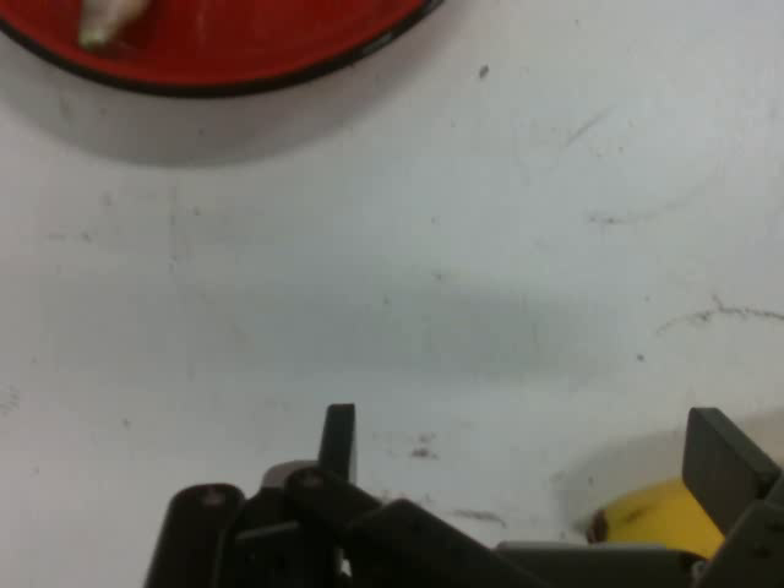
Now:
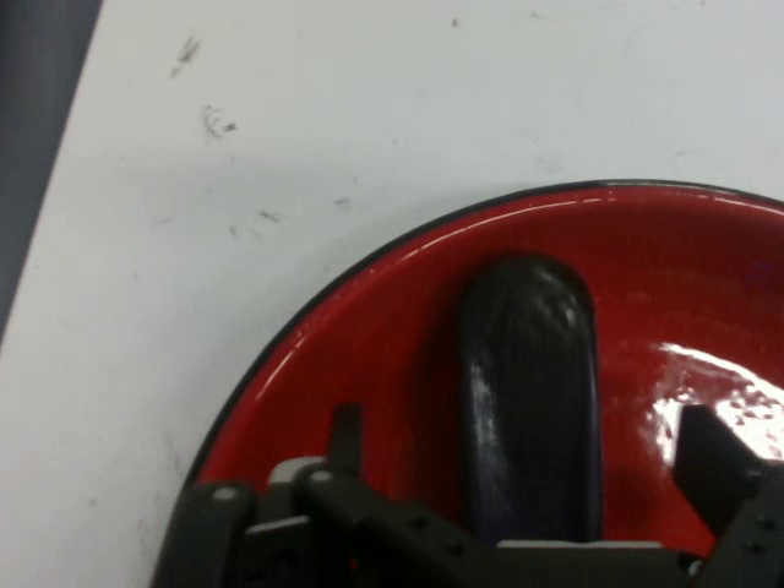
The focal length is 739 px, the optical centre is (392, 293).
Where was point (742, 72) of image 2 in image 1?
out of view
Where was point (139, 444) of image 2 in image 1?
out of view
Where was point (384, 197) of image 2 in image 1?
out of view
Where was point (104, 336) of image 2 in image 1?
out of view
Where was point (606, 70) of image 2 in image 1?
out of view
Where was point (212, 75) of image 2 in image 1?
out of view
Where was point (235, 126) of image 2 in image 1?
out of view
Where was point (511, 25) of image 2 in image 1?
out of view
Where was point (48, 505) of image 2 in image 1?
out of view
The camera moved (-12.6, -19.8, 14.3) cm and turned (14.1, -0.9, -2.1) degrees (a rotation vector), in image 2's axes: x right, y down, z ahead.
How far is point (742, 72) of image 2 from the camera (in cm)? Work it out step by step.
In image 1: out of view, so can't triangulate
Depth ~ 26.6 cm
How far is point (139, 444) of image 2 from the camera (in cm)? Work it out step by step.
In image 1: out of view, so can't triangulate
Depth ~ 23.2 cm
